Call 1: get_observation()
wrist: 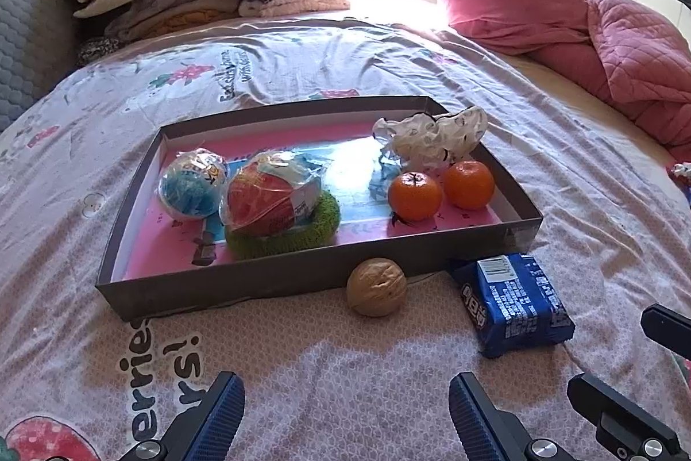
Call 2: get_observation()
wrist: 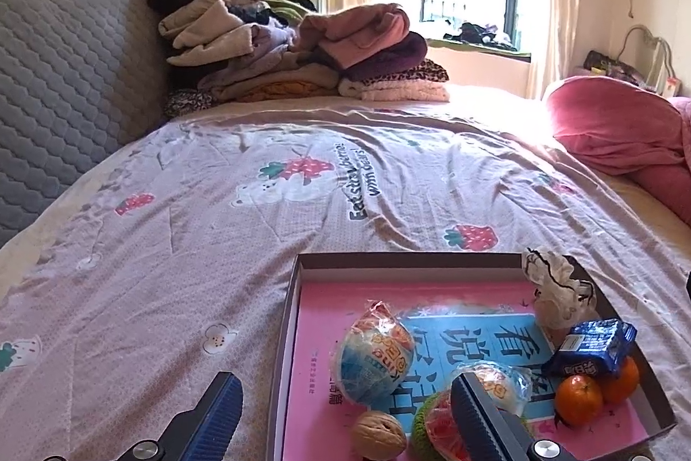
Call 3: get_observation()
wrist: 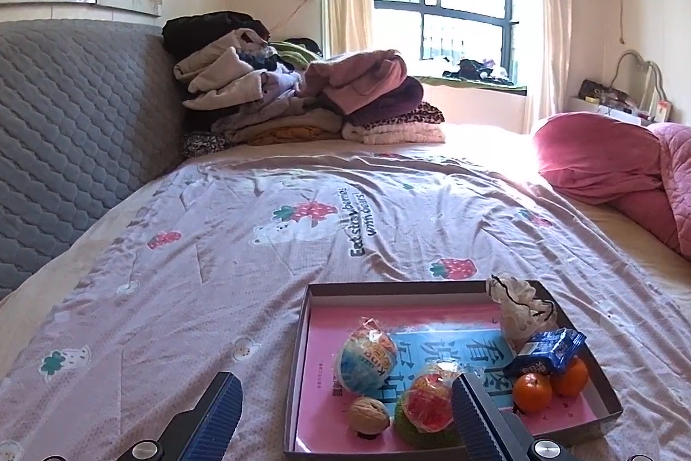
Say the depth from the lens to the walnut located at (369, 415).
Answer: 268 millimeters
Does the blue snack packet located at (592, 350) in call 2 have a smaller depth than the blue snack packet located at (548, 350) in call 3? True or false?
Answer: True
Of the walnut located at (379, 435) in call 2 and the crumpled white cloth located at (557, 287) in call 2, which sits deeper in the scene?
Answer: The crumpled white cloth
